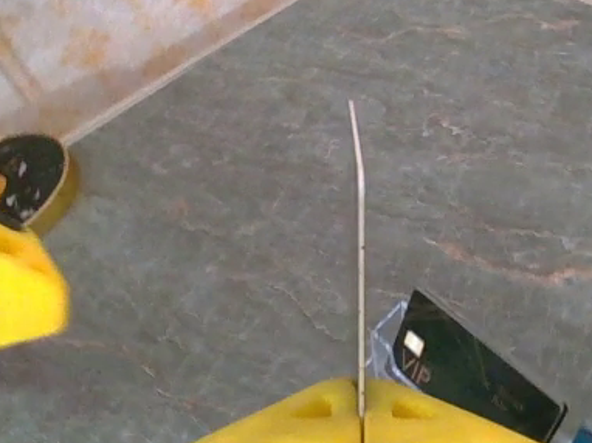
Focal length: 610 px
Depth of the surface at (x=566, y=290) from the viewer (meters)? Estimated at 0.388 meters.
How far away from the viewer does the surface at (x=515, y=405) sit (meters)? 0.256 meters from the camera.
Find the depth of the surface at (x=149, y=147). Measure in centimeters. It's about 60.1 centimeters away.
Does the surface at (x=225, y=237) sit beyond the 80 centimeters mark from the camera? No.
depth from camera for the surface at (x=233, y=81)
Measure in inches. I'd say 25.0 inches.
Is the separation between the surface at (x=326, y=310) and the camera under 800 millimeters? Yes.
